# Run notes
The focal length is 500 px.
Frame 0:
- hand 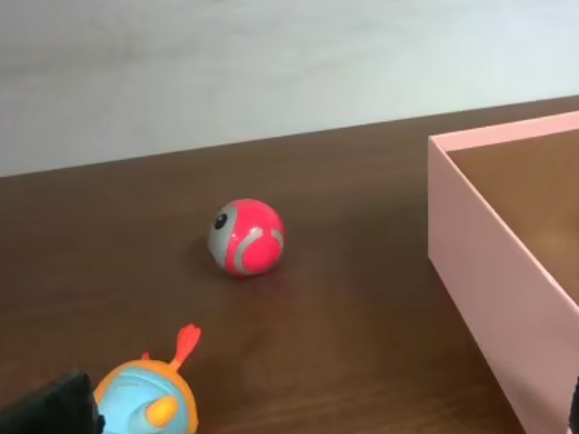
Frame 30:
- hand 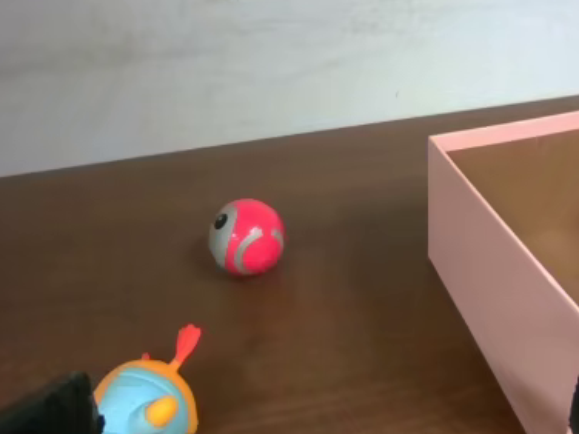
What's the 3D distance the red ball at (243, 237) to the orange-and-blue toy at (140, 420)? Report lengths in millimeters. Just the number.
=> 158
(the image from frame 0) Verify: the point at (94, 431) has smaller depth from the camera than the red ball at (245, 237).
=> Yes
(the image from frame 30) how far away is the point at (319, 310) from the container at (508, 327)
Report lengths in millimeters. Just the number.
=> 142
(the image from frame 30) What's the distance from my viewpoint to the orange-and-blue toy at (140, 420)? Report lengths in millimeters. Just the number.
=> 253
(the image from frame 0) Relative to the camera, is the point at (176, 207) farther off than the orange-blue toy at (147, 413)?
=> Yes
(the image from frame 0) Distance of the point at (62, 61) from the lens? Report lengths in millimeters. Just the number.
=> 580
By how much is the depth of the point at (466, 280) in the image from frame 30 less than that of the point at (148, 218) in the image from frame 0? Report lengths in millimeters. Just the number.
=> 199
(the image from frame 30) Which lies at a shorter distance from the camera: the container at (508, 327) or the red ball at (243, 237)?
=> container
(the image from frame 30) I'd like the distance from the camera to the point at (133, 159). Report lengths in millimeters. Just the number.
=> 644
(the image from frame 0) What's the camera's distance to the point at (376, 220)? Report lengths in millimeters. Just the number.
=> 443
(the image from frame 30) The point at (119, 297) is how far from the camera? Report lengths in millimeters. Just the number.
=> 414
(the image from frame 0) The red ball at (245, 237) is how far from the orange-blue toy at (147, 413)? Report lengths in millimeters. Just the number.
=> 155
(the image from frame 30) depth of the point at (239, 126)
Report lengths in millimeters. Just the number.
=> 625
